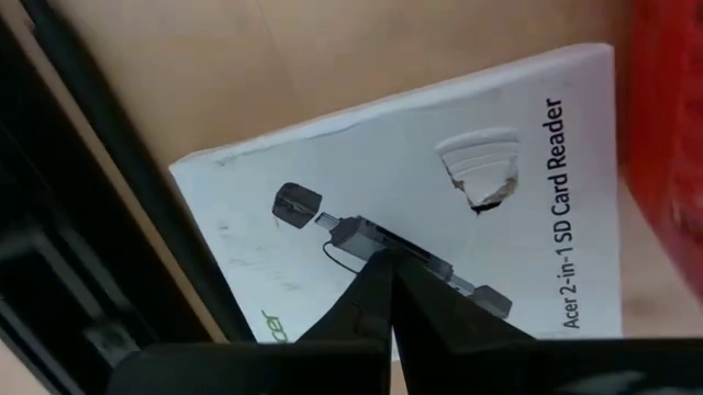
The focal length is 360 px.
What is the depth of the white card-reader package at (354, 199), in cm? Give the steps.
Real span ≈ 12.3 cm
Opposite edges: (189, 206), (616, 190)
Span in pixels = √((616 − 189)² + (206 − 190)²) = 427 px
Depth = focal length × real span / span in pixels = 360 × 12.3 / 427 = 10.4 cm
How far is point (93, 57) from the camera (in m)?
0.103
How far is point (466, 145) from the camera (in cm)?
9.4
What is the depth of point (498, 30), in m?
0.081
